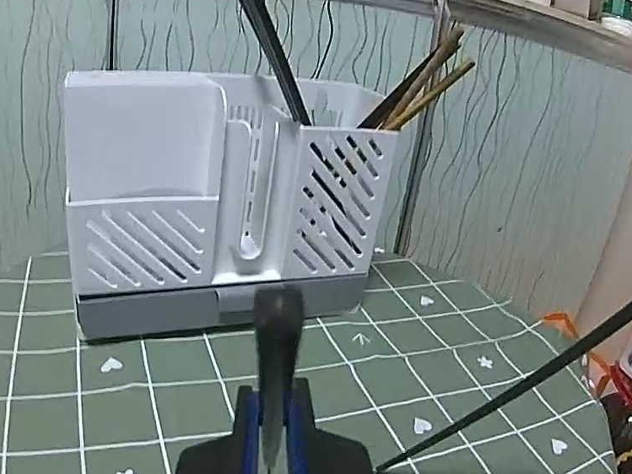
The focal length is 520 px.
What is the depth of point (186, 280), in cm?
37.2
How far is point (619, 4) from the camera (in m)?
0.651
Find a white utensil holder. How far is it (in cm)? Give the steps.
Position in the image: (288, 203)
Edge pixels: (230, 75), (233, 286)
Size in the image = sqrt((233 - 230)**2 + (286 - 75)**2) = 211 px
Actual size ~ 16.5 cm
Depth = focal length * actual size / size in the image = 520 * 16.5 / 211 = 40.7 cm
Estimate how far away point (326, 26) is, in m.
0.638
